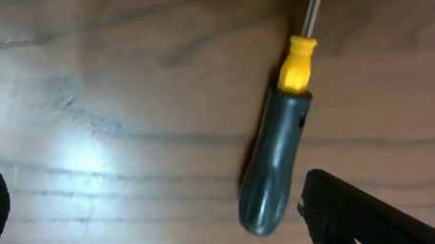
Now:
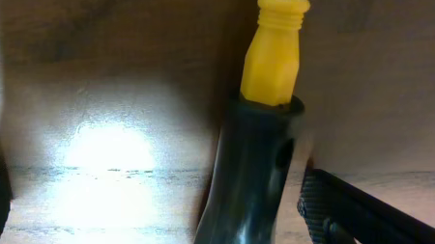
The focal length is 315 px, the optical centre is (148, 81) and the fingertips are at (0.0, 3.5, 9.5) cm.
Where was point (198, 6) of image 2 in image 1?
[256, 39]
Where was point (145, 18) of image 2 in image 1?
[227, 44]
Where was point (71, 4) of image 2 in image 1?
[187, 35]
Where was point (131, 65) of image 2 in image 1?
[218, 69]
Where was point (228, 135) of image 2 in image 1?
[269, 107]
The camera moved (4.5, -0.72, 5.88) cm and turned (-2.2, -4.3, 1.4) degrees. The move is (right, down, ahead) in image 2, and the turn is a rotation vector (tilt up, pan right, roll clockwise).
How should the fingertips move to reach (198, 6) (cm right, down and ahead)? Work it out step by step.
Match in image 1: (256, 39)
Lens distortion: small
Corrected for the turn = (256, 39) rotated by (2.2, 4.3, -1.4) degrees = (283, 22)
Disparity in x = 283 - 198 = 85 px
Pixels from centre = 283 - 148 = 135 px
Depth = (focal length * move right - pixels from centre * move ahead) / disparity = (315 * 4.5 - 135 * 5.88) / 85 = (1417.5 - 793.8) / 85 = 623.7 / 85 = 7.3 cm
Right of the camera = (x - centre x) * depth / focal length = (198 - 148) * 7.3 / 315 = 1.2 cm
Down from the camera = (y - centre y) * depth / focal length = (6 - 81) * 7.3 / 315 = -1.7 cm
Offset = (right, down, depth) - fingertips = (1.2, -1.7, 7.3) - (0.0, 3.5, 9.5) = (1.2, -5.2, -2.2) cm
Would the fingertips close on that exact spot? no
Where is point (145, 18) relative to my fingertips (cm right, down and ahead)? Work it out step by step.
Match in image 1: (227, 44)
Lens distortion: small
Corrected for the turn = (227, 44) rotated by (2.2, 4.3, -1.4) degrees = (252, 28)
Disparity in x = 252 - 145 = 107 px
Pixels from centre = 252 - 148 = 104 px
Depth = (focal length * move right - pixels from centre * move ahead) / disparity = (315 * 4.5 - 104 * 5.88) / 107 = (1417.5 - 611.52) / 107 = 805.98 / 107 = 7.5 cm
Right of the camera = (x - centre x) * depth / focal length = (145 - 148) * 7.5 / 315 = -0.1 cm
Down from the camera = (y - centre y) * depth / focal length = (18 - 81) * 7.5 / 315 = -1.5 cm
Offset = (right, down, depth) - fingertips = (-0.1, -1.5, 7.5) - (0.0, 3.5, 9.5) = (-0.1, -5.0, -2.0) cm
Would the fingertips close on that exact spot? no
